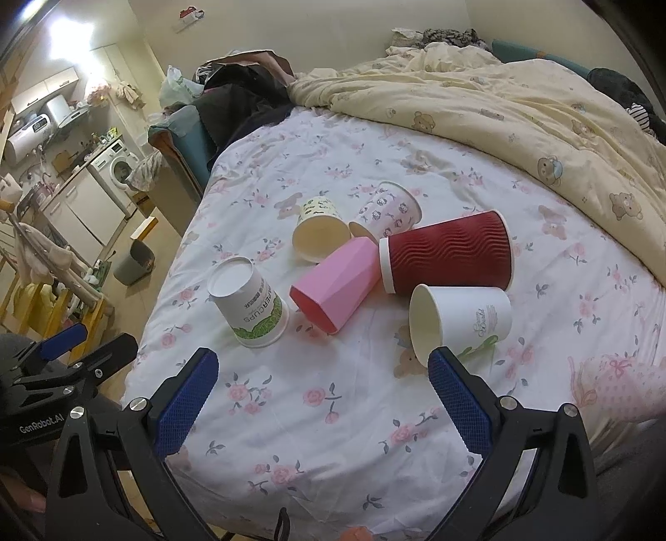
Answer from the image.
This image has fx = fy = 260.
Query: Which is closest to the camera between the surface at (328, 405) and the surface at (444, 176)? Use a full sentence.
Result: Out of the surface at (328, 405) and the surface at (444, 176), closest to the camera is the surface at (328, 405).
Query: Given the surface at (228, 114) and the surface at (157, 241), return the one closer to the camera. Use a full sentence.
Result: Of the surface at (157, 241) and the surface at (228, 114), the one nearer the lens is the surface at (228, 114).
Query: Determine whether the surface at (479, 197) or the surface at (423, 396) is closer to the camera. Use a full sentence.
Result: Between the surface at (479, 197) and the surface at (423, 396), the lens is nearest to the surface at (423, 396).
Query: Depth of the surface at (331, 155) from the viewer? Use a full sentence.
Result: The camera is separated from the surface at (331, 155) by 50.5 centimetres.
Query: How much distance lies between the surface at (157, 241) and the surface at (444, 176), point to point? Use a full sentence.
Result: Between the surface at (157, 241) and the surface at (444, 176), the distance is 177.4 centimetres.
